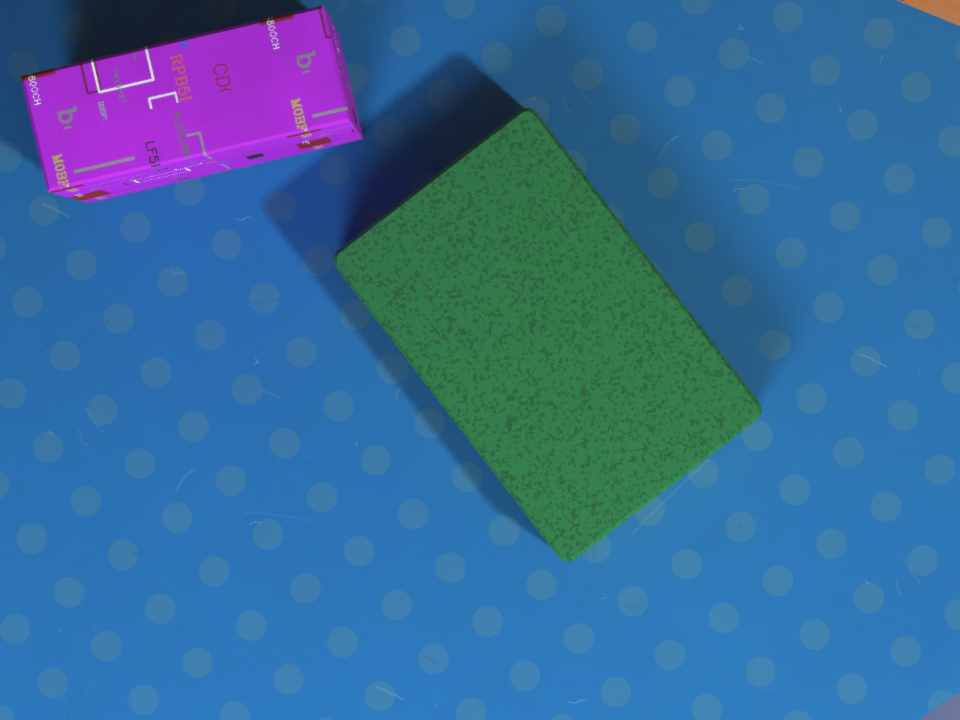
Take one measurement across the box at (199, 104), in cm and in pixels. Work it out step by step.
Physical size ≈ 8.2 cm
Endpoints: (36, 143), (346, 71)
Size in pixels = sqrt((346 - 36)^2 + (143 - 71)^2) = 318 px
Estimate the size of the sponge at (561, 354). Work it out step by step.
Physical size ≈ 10.5 cm
Endpoints: (428, 180), (665, 488)
Size in pixels = sqrt((665 - 428)^2 + (488 - 180)^2) = 389 px
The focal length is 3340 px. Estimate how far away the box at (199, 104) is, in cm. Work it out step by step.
Depth = focal length * physical size / size in pixels = 3340 * 8.2 / 318 = 86.1 cm
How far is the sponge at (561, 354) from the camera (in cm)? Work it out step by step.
Depth = focal length * physical size / size in pixels = 3340 * 10.5 / 389 = 90.2 cm
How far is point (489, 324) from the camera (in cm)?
89.8
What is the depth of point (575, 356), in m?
0.898
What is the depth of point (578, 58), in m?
0.922
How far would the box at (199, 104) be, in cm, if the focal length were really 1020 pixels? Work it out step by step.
Depth = focal length * physical size / size in pixels = 1020 * 8.2 / 318 = 26.3 cm
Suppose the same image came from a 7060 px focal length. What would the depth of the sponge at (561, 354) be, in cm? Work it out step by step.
Depth = focal length * physical size / size in pixels = 7060 * 10.5 / 389 = 190.6 cm
